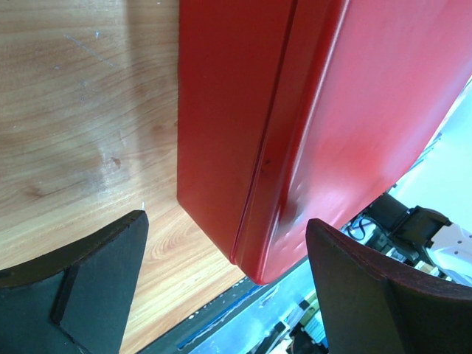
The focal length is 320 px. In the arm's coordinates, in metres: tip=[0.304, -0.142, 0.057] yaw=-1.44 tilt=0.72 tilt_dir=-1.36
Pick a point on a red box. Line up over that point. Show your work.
Red box: pixel (324, 80)
Going straight down, the gripper lands at: (225, 219)
Gap right in the image: about 0.016 m
Gap up in the image: about 0.076 m
Image right, in the arm's axes = (cos(yaw), sin(yaw)) = (cos(-1.44), sin(-1.44)) = (0.130, -0.991)
Image up, in the arm's axes = (-sin(yaw), cos(yaw)) = (0.991, 0.130)
Move = gap right * image right + gap up * image up = 0.016 * (0.130, -0.991) + 0.076 * (0.991, 0.130) = (0.077, -0.006) m
Goal = tip + move = (0.304, -0.142) + (0.077, -0.006) = (0.381, -0.148) m
Distance to move = sqrt(0.077^2 + (-0.006)^2) = 0.077 m
Lined up to begin with (within 0.02 m)? 0.077 >= 0.02, so no
